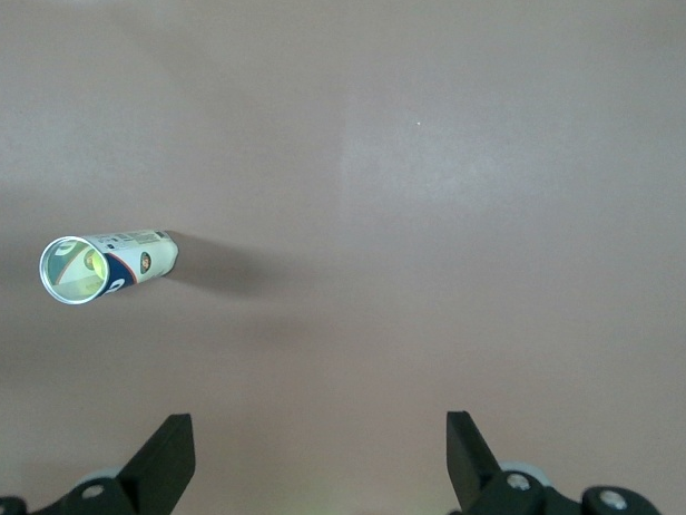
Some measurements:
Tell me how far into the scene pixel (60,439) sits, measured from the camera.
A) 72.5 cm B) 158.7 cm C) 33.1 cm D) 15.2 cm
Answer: A
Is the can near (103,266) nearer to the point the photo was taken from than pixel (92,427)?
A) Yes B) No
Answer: A
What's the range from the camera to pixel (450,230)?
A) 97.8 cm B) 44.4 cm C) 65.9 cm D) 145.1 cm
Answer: C
